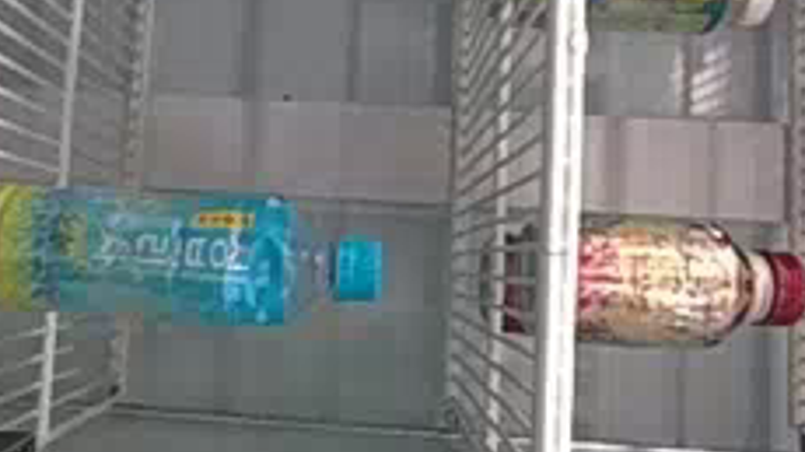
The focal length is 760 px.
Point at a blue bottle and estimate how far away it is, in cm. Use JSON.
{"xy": [211, 261], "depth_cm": 35.9}
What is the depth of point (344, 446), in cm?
57.3
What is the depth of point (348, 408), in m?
0.65
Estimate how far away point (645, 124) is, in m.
0.64
